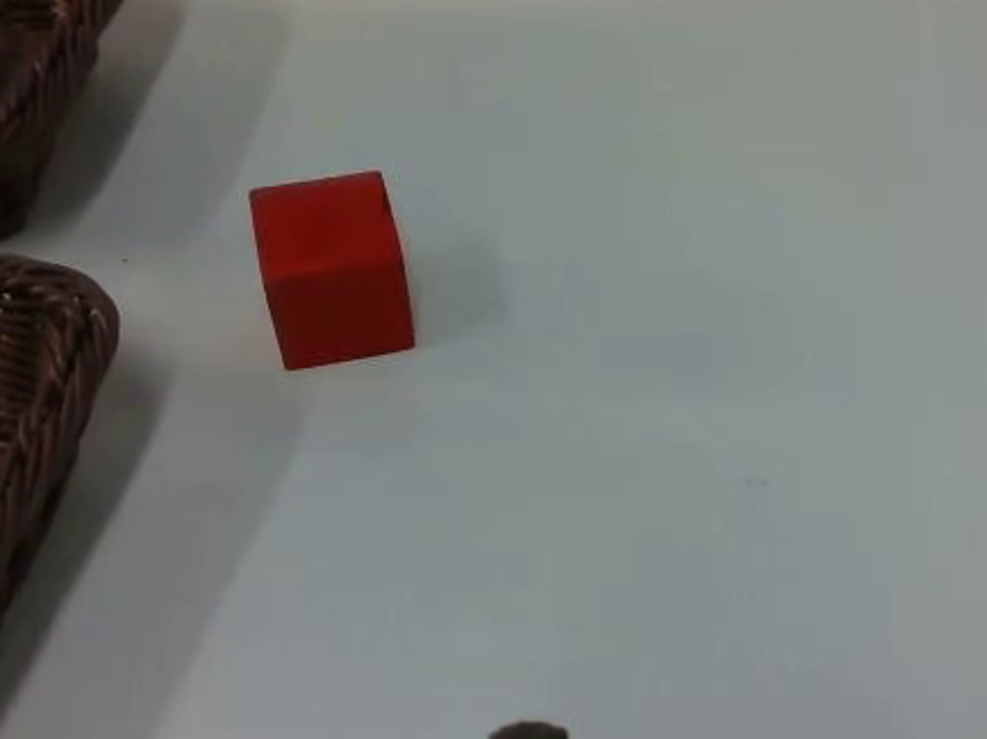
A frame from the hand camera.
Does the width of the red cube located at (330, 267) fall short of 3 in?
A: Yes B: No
A: Yes
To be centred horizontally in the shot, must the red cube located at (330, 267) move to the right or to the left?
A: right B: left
A: right
